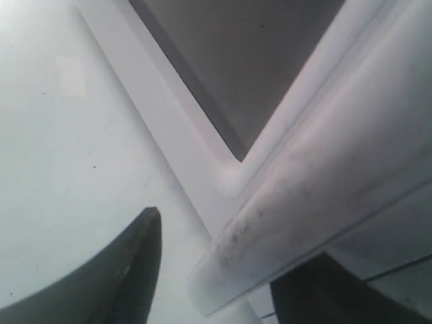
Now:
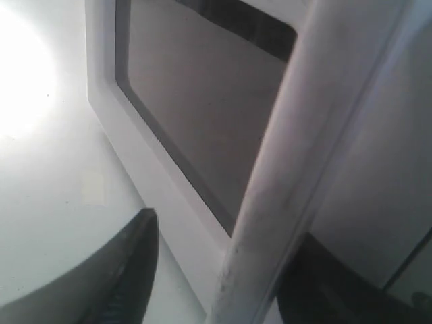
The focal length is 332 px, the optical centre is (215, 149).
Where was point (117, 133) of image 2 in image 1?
[97, 20]
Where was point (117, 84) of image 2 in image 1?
out of view
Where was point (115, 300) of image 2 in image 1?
on the gripper
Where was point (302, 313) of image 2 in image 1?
on the gripper
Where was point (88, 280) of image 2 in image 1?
on the gripper
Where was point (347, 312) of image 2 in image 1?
on the gripper
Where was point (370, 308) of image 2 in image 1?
on the gripper
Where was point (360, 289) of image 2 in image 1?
on the gripper
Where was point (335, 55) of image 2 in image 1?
out of view
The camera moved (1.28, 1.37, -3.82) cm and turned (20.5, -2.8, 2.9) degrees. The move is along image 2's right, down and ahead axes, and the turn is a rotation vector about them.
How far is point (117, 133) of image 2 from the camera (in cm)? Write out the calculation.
Same point in image 1: (97, 20)
Lens distortion: small
Without the rotation = (97, 20) rotated by (-20.5, 2.8, -2.9) degrees = (119, 151)
Disparity in y = 151 - 133 = 18 px
Pixels from centre = 151 - 149 = 2 px
Depth = (focal length × move down - pixels from centre × move ahead) / disparity = (332 × 1.37 - 2 × (-3.82)) / 18 = (454.84 - (-7.64)) / 18 = 462.48 / 18 = 25.7 cm
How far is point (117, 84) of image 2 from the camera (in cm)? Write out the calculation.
Same point in image 1: out of view, so can't triangulate
Estimated depth ≈ 25.7 cm
